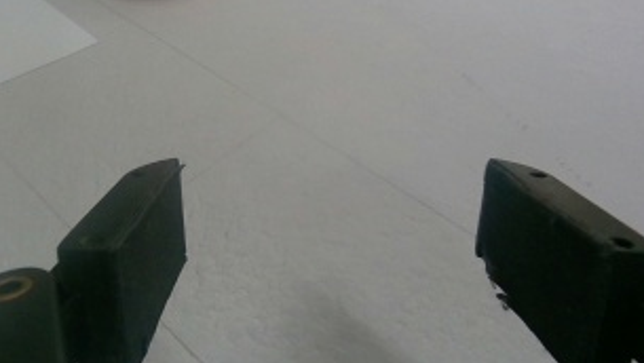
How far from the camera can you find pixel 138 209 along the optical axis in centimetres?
7.2

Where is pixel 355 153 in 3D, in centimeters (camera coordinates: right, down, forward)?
(1.3, -1.2, 18.6)

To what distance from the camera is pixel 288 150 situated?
7.18 inches

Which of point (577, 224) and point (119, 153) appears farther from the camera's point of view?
point (119, 153)

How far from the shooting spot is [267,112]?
7.68 inches

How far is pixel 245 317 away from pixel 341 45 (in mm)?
151

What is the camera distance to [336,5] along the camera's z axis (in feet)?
0.85

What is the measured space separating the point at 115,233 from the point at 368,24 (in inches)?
8.52

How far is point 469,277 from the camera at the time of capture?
0.15 metres

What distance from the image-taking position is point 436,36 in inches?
9.86

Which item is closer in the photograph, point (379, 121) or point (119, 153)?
point (119, 153)

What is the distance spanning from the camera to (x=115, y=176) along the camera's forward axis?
163mm

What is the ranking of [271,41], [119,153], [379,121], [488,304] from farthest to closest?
[271,41] > [379,121] > [119,153] > [488,304]

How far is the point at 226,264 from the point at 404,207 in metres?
0.07

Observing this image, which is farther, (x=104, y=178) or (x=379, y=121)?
(x=379, y=121)

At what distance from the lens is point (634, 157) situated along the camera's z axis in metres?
0.20

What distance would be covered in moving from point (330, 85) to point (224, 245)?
0.317ft

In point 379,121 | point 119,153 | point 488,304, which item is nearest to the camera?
point 488,304

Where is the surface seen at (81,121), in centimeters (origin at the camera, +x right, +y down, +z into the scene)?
(-9.8, -2.4, 17.9)

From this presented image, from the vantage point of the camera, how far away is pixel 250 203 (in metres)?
0.16

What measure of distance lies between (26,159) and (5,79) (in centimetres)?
5.4

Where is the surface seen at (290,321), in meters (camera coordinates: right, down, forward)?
(-0.010, 0.041, 0.137)

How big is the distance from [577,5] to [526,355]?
24.3 centimetres
